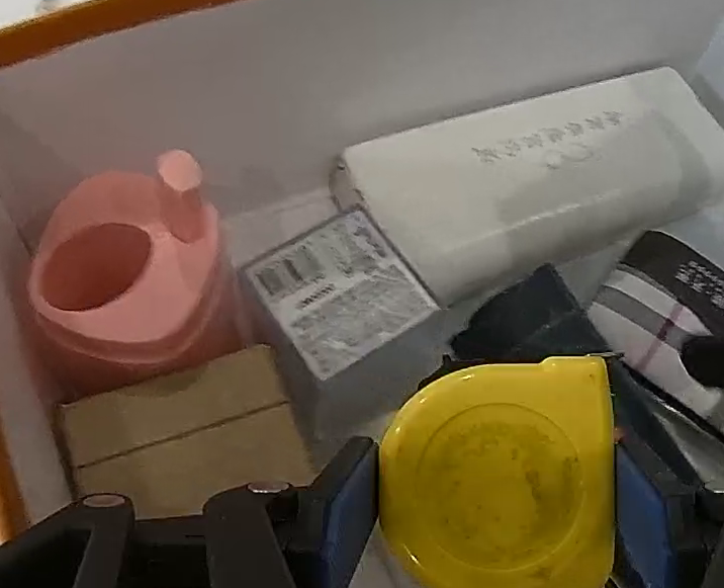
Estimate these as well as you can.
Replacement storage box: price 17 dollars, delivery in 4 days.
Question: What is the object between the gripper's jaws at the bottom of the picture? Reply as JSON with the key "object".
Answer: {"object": "tape measure"}

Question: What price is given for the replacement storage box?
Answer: The replacement storage box is priced at 17 dollars.

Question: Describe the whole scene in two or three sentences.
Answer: A gripper with black and blue jaws holds a yellow tape measure over a pale container with an orange rim. Inside are a pink plastic holder, a brown box, a grey box with a printed label and barcode, and a long white package. Dark and striped items lie at the right.

Question: Where along the depth axis is the yellow tape measure at (501,484), counting from the camera in inches? Leave out the unit.
Answer: 5.6

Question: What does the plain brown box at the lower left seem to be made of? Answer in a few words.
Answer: Cardboard

Question: Is the surface at (362,152) located more distant from the camera compared to the surface at (71,247)?
Answer: yes

